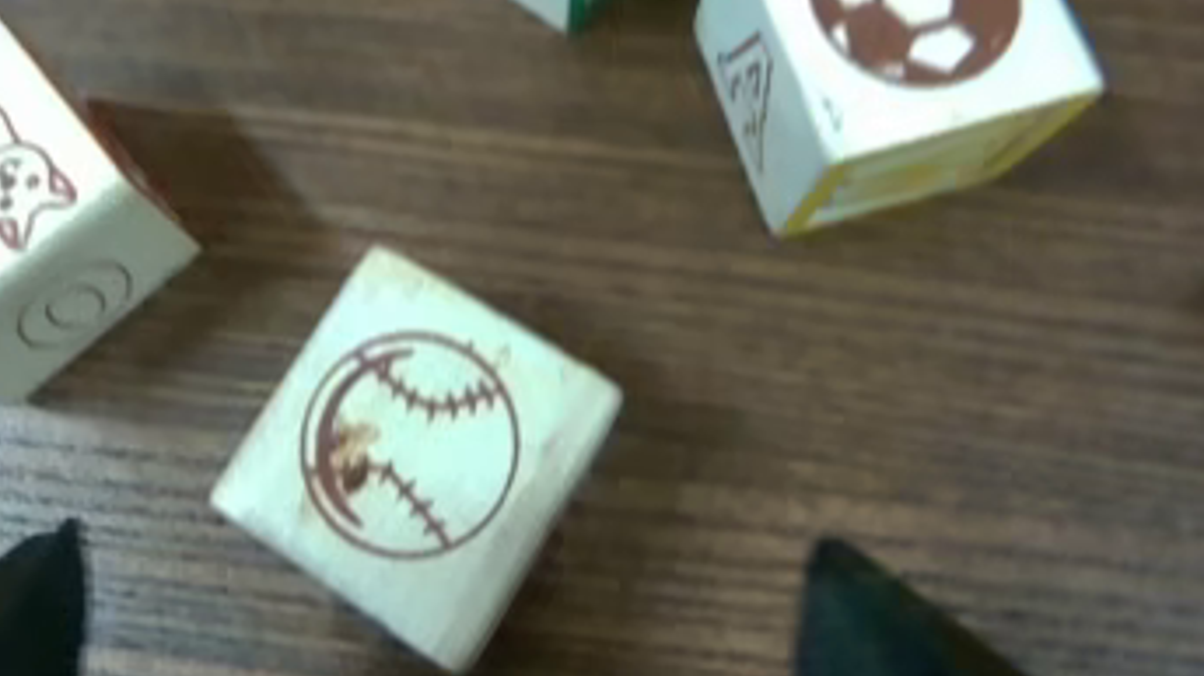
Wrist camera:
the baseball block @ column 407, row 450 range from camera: 109 mm
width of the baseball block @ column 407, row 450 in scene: 29 mm
